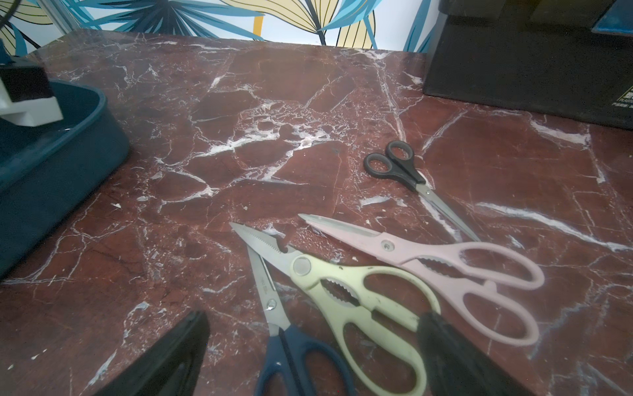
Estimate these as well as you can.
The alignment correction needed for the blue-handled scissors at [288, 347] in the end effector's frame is 1 inch left and 3 inches down.
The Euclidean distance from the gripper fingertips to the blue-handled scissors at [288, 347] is 3 inches.
